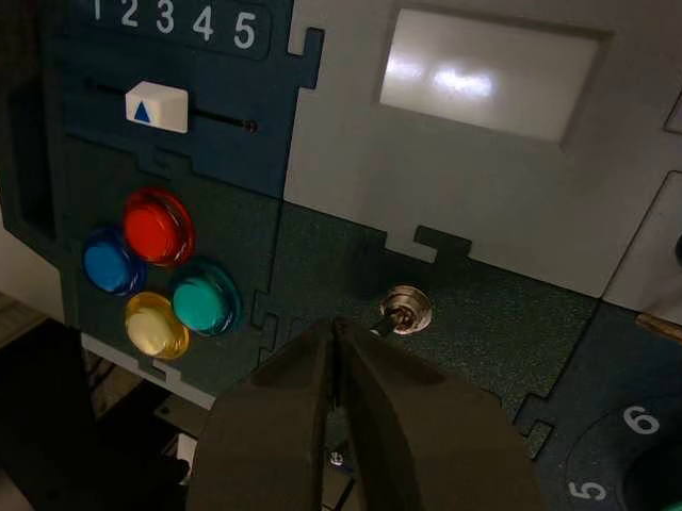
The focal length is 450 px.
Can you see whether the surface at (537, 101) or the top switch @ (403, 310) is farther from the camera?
The top switch @ (403, 310) is the farther one.
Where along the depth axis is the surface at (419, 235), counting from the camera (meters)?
It's about 0.142 m away.
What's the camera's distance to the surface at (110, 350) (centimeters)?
The surface at (110, 350) sits about 21.6 cm away.
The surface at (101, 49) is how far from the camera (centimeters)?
It's roughly 15.5 cm from the lens.
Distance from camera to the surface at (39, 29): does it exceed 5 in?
Yes.
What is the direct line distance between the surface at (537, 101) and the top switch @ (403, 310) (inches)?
They're about 2.8 in apart.
